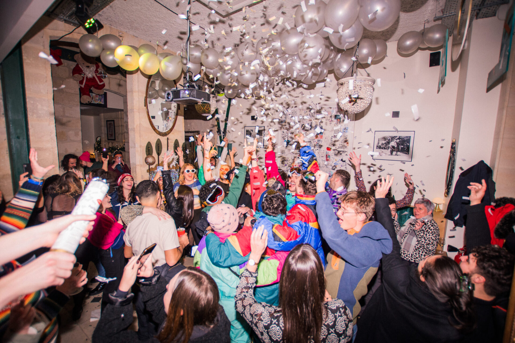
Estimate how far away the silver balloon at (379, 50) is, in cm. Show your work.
Endpoints: (378, 39), (377, 60)
Physical size ≈ 32.3 cm
Size in the image = √((378 − 377)² + (60 − 39)²) = 21 px
Focal length ≈ 210 px
Distance = focal length × physical size / size in the image = 210 × 32.3 / 21 = 323.0 cm
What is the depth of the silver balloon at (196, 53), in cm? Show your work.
Endpoints: (196, 43), (196, 63)
Physical size ≈ 32.9 cm
Size in the image = 63 − 43 = 20 px
Distance = focal length × physical size / size in the image = 210 × 32.9 / 20 = 345.4 cm
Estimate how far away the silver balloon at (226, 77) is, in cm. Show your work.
Endpoints: (217, 77), (231, 77)
Physical size ≈ 26.7 cm
Size in the image = 231 − 217 = 14 px
Distance = focal length × physical size / size in the image = 210 × 26.7 / 14 = 400.5 cm
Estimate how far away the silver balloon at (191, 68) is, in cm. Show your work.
Endpoints: (182, 68), (201, 68)
Physical size ≈ 33.5 cm
Size in the image = 201 − 182 = 19 px
Distance = focal length × physical size / size in the image = 210 × 33.5 / 19 = 370.3 cm
